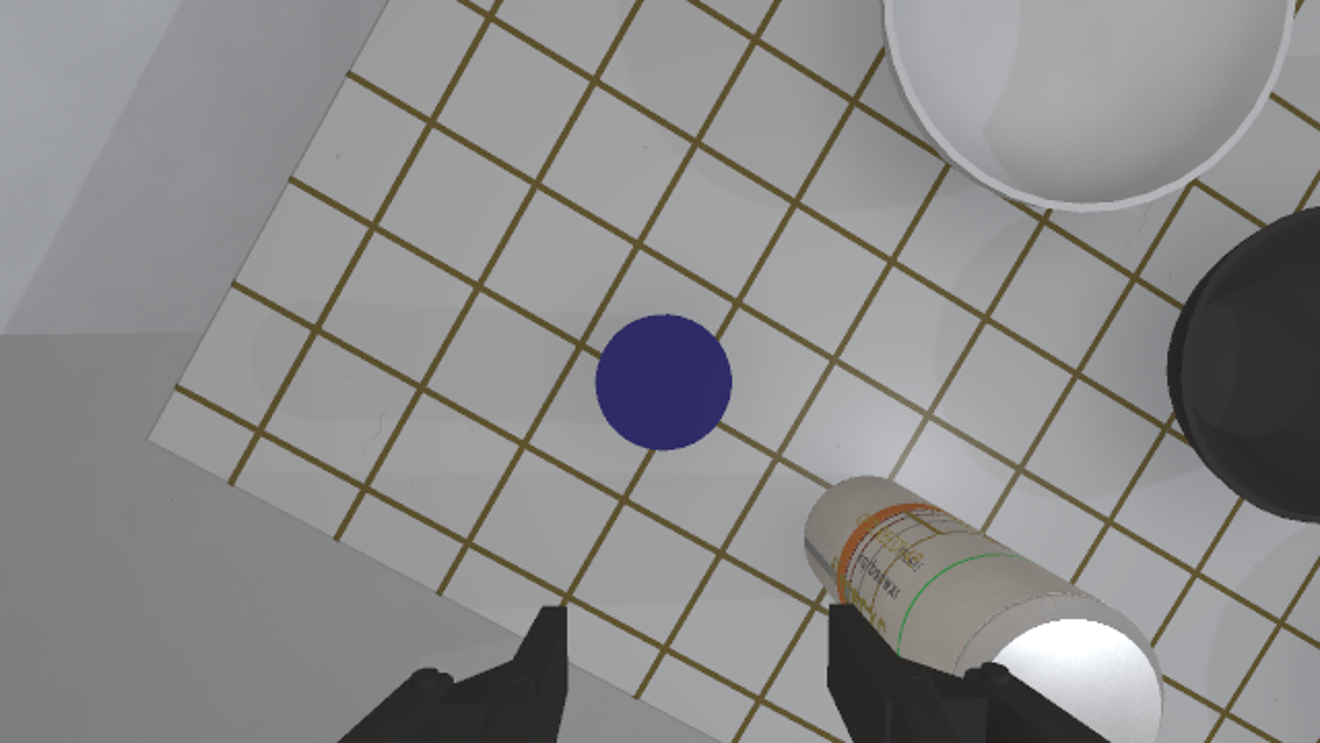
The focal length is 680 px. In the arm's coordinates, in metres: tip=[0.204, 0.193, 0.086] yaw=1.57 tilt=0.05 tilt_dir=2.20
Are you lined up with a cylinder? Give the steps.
Cylinder: at (663, 382)
Spot straight below the gripper: (663, 497)
Error right in the picture ≈ -0.003 m
Error up in the picture ≈ 0.053 m
Picture right, in the arm's axes = (cos(yaw), sin(yaw)) = (cos(1.57), sin(1.57)) = (0.001, 1.000)
Picture up, in the arm's axes = (-sin(yaw), cos(yaw)) = (-1.000, 0.001)
Move = error right · picture right + error up · picture up = -0.003 · (0.001, 1.000) + 0.053 · (-1.000, 0.001) = (-0.053, -0.003) m
Goal = tip + move = (0.204, 0.193) + (-0.053, -0.003) = (0.151, 0.190) m
Length of the move = √((-0.053)² + (-0.003)²) = 0.053 m
Lined up (within 0.02 m)? 0.053 ≥ 0.02, so no
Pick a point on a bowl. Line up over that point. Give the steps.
Bowl: at (1083, 89)
Spot straight below the gripper: (663, 497)
Error right in the picture ≈ 0.174 m
Error up in the picture ≈ 0.167 m
Picture right, in the arm's axes = (cos(yaw), sin(yaw)) = (cos(1.57), sin(1.57)) = (0.001, 1.000)
Picture up, in the arm's axes = (-sin(yaw), cos(yaw)) = (-1.000, 0.001)
Move = error right · picture right + error up · picture up = 0.174 · (0.001, 1.000) + 0.167 · (-1.000, 0.001) = (-0.167, 0.174) m
Goal = tip + move = (0.204, 0.193) + (-0.167, 0.174) = (0.037, 0.367) m
Length of the move = √((-0.167)² + 0.174²) = 0.241 m
Lined up to begin with (within 0.02 m)? 0.241 ≥ 0.02, so no
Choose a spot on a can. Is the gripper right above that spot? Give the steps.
Can: at (980, 605)
Spot straight below the gripper: (663, 497)
Error right in the picture ≈ 0.070 m
Error up in the picture ≈ 0.003 m
Picture right, in the arm's axes = (cos(yaw), sin(yaw)) = (cos(1.57), sin(1.57)) = (0.001, 1.000)
Picture up, in the arm's axes = (-sin(yaw), cos(yaw)) = (-1.000, 0.001)
Move = error right · picture right + error up · picture up = 0.070 · (0.001, 1.000) + 0.003 · (-1.000, 0.001) = (-0.003, 0.070) m
Goal = tip + move = (0.204, 0.193) + (-0.003, 0.070) = (0.201, 0.263) m
Length of the move = √((-0.003)² + 0.070²) = 0.070 m
Lined up (within 0.02 m)? 0.070 ≥ 0.02, so no
